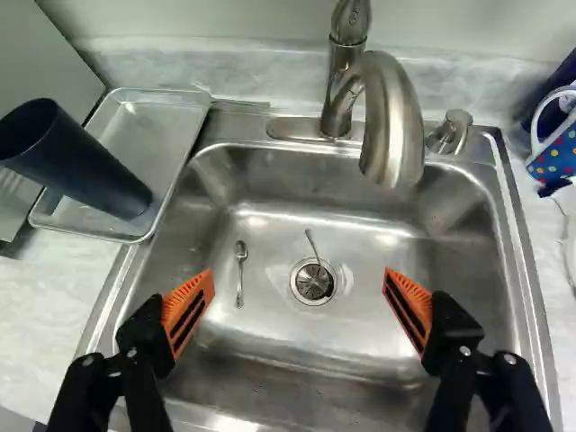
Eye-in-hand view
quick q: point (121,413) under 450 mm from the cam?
Yes.
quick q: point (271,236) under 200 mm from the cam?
No.
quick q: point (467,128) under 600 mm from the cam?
Yes.
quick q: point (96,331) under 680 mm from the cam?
Yes.
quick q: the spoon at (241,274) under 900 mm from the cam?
Yes.
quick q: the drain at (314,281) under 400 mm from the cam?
No.
